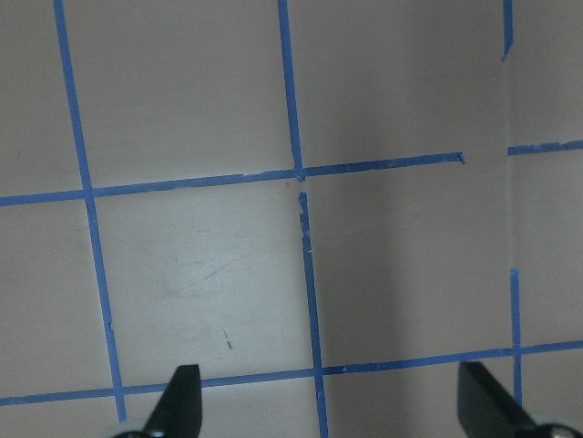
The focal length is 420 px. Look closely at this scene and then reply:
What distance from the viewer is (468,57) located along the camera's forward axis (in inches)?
18.15

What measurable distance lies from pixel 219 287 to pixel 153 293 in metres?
0.08

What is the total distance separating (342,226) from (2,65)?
1.346 ft

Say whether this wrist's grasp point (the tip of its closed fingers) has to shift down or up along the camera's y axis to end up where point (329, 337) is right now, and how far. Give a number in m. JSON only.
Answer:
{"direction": "down", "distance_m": 0.080}

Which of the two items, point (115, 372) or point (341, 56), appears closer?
point (341, 56)

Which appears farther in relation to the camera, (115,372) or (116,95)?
(115,372)

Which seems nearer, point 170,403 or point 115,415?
point 170,403

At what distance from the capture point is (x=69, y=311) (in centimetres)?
49.1

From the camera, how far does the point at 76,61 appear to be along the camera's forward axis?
45.5 centimetres

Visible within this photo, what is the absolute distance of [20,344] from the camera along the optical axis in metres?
0.49

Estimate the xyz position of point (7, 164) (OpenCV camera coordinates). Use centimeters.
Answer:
(-31.8, -6.2, 46.8)

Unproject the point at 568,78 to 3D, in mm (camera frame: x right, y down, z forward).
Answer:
(304, -157, 465)

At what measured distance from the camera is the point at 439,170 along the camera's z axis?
18.76 inches

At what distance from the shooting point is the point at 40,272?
484mm

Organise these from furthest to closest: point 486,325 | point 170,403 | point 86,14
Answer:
point 486,325 > point 86,14 > point 170,403

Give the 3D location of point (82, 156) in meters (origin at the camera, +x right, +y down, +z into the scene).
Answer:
(-0.234, -0.071, 0.468)

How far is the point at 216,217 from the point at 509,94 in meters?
0.35

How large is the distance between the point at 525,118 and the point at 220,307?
1.332 feet

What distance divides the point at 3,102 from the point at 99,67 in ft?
0.37

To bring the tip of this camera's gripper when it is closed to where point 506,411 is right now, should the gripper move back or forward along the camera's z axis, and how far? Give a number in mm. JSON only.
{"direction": "back", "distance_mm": 48}

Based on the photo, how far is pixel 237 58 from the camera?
18.01 inches

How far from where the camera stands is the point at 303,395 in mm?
509

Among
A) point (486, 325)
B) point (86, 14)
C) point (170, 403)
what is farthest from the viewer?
point (486, 325)

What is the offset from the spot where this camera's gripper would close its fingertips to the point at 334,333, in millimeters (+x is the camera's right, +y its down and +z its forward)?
(36, 76, 340)

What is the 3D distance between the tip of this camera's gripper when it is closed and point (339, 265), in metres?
0.33

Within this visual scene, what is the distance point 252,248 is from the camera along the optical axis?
19.11 inches

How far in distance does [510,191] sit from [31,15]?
21.99 inches
